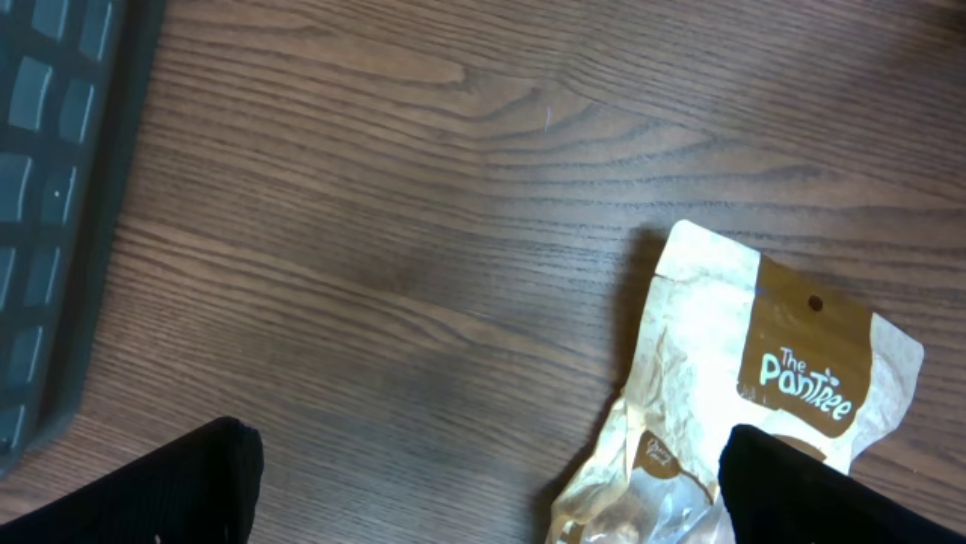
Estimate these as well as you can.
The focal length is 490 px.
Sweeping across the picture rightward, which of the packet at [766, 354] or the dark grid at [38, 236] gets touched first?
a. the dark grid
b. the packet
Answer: a
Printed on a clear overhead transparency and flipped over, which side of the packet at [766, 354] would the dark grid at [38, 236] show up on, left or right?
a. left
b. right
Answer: b
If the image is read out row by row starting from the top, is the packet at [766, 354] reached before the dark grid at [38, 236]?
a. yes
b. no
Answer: b
